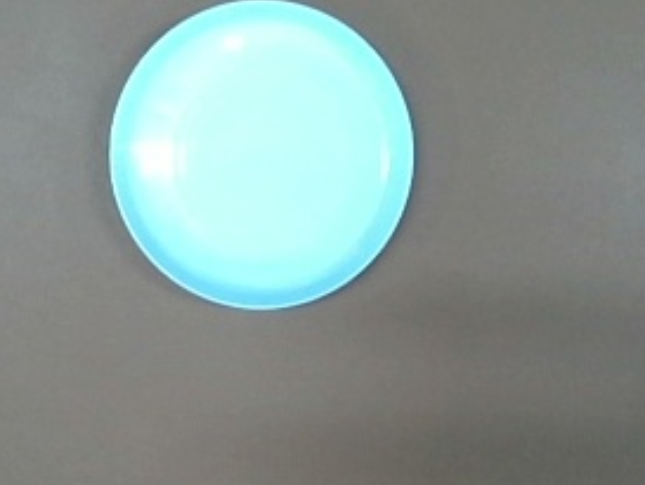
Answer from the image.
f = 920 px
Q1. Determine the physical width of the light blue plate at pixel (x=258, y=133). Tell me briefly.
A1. 18.4 centimeters

